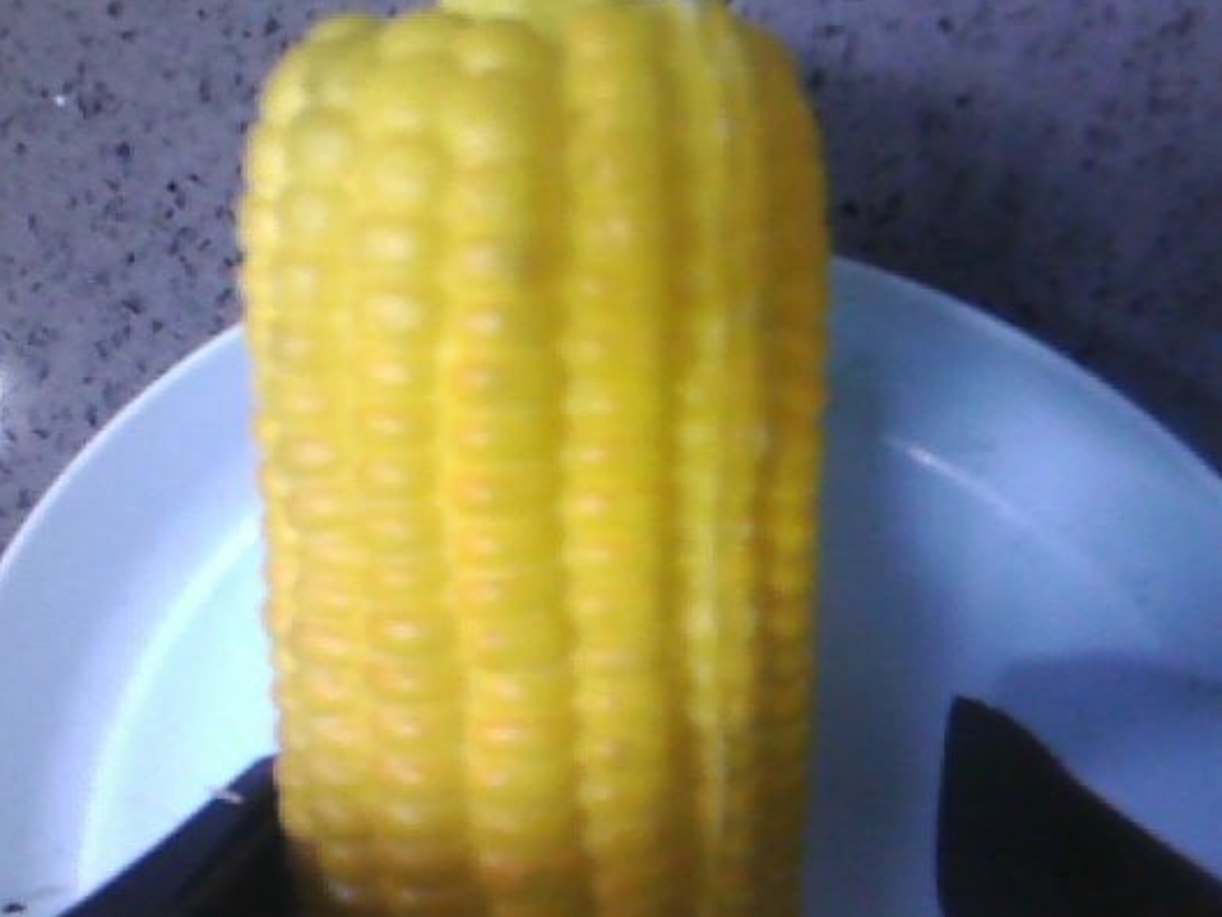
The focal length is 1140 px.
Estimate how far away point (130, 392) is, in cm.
16.6
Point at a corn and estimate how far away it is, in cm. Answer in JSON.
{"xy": [535, 209], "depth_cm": 8.4}
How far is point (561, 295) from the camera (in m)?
0.086
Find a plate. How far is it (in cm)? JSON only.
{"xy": [1038, 556], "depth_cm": 12.9}
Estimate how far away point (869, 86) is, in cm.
14.0
